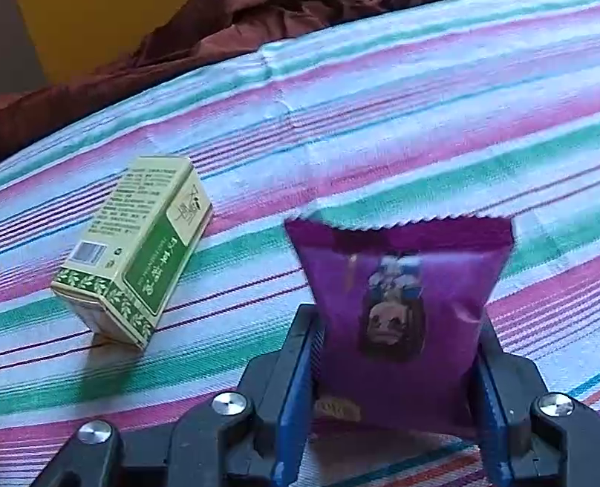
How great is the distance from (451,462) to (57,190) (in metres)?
0.253

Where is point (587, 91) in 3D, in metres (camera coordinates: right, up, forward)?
(0.143, 0.076, 0.188)

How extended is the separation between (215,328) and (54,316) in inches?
3.34

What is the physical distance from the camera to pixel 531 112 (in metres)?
0.189

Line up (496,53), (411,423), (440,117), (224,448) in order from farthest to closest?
(496,53) → (440,117) → (411,423) → (224,448)

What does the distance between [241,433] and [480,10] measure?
306mm

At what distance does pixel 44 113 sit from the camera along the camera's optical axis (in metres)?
0.327

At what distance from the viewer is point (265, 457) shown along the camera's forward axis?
0.252 ft

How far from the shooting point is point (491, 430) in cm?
7.8

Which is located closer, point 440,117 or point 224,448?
point 224,448

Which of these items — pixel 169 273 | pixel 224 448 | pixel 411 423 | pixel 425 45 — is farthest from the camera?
pixel 425 45

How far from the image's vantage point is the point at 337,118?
223mm

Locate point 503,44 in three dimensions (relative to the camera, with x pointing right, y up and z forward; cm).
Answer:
(11.8, 11.9, 23.4)

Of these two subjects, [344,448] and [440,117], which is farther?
[440,117]

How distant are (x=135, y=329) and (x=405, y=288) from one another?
10.3cm

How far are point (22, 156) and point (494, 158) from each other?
1.066 ft

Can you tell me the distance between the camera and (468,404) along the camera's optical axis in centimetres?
9.5

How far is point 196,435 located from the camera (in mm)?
77

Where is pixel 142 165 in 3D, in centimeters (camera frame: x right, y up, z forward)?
(-6.8, 3.1, 18.6)

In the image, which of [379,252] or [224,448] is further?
[379,252]

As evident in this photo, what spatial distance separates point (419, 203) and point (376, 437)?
92mm

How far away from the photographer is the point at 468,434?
9.6 centimetres

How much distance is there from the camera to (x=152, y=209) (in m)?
0.165
